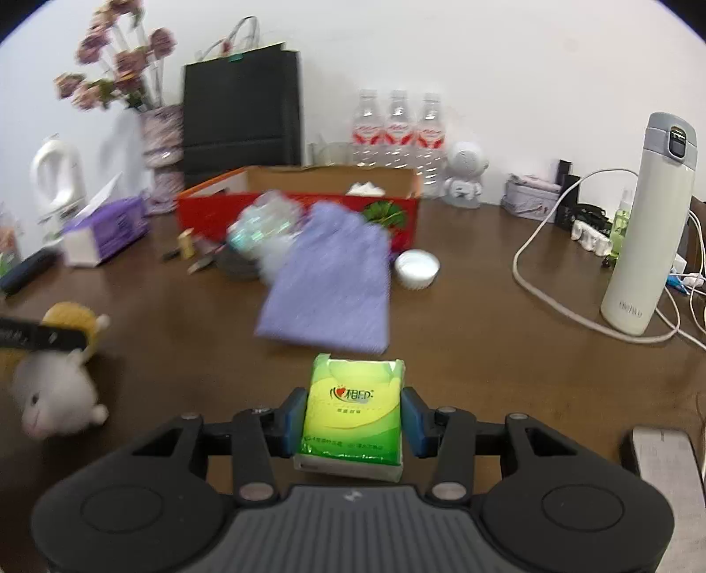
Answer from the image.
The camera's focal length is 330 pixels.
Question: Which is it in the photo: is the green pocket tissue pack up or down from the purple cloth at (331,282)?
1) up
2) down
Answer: 2

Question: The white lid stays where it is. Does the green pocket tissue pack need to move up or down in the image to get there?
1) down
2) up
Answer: 2

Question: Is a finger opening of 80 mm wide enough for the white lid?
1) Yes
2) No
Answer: 1

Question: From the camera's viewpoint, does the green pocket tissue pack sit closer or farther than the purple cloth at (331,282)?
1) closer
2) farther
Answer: 1

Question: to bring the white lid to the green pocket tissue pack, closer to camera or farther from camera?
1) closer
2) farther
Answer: 1

